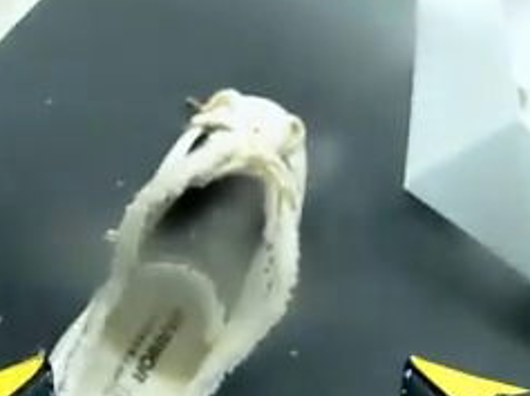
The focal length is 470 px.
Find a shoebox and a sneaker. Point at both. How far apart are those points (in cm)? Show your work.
Shoebox: pixel (510, 119), depth ≈ 32.8 cm
Sneaker: pixel (175, 287), depth ≈ 26.5 cm
Gap across the image ≈ 28.1 cm
Depth gap = 32.8 − 26.5 = 6.3 cm
Straight-line distance = √(gap across the image² + depth gap²) = √(28.1² + 6.3²) = 28.8 cm
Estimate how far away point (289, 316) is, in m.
0.330
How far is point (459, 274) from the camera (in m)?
0.430
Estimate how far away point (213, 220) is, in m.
0.332
